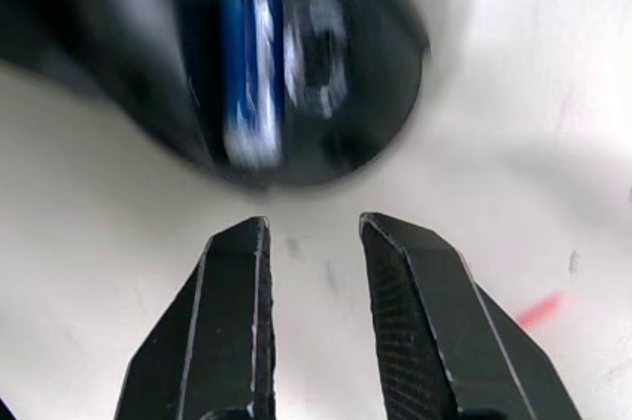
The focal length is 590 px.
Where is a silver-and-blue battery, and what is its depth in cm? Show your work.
Position in the image: (252, 12)
Opposite edges: (224, 74), (283, 74)
Apparent span = 283 - 224 = 59 px
Real span ~ 1.1 cm
Distance from the camera = focal length * real span / apparent span = 590 * 1.1 / 59 = 11.0 cm
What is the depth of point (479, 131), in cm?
13.1
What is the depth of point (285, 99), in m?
0.113
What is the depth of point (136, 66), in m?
0.117
